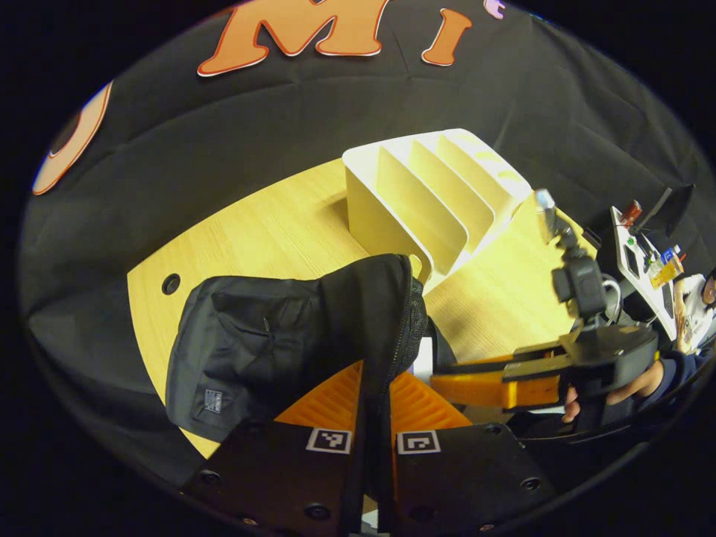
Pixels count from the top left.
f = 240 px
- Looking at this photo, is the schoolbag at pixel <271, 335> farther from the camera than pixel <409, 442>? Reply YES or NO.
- YES
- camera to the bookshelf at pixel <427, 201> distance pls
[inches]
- approx. 13.6 in
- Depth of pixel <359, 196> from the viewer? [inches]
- approx. 13.5 in
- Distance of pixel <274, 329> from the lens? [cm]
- approx. 30.7 cm
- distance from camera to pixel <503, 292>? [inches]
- approx. 15.5 in
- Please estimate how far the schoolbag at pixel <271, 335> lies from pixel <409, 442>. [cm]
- approx. 28.4 cm
